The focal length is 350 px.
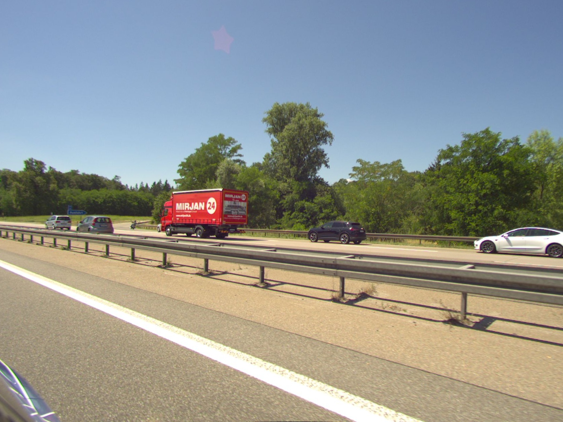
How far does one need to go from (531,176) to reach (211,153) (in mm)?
52740

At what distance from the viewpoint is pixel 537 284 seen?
381cm

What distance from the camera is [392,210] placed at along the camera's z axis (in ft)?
112

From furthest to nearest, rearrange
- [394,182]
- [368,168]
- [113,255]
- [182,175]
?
[182,175]
[368,168]
[394,182]
[113,255]

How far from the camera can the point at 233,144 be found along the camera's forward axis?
68236 mm

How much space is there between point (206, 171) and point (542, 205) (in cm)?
5203

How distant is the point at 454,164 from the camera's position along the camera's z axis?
2622 centimetres

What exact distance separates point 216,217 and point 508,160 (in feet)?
68.6

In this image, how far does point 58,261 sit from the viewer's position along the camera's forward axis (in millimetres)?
11595

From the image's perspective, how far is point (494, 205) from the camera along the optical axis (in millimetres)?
24313

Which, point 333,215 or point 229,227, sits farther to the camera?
point 333,215

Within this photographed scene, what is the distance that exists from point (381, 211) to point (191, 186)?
143ft

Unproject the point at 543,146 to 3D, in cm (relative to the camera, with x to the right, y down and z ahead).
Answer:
(1831, -440, 2378)

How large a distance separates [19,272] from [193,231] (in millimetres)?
18455

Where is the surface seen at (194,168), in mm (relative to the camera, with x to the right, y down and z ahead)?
(-17597, -8295, 72371)

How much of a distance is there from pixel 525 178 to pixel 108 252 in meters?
27.5

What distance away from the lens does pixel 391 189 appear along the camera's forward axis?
3094 cm

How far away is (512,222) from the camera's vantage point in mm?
23643

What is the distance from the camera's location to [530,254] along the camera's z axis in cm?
1676

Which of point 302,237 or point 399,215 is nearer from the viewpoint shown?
point 399,215

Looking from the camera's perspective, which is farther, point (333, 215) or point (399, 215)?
point (333, 215)

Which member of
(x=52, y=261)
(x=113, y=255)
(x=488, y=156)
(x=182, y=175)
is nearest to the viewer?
(x=52, y=261)

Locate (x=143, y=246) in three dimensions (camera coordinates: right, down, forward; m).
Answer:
(-3.92, 0.99, 10.18)
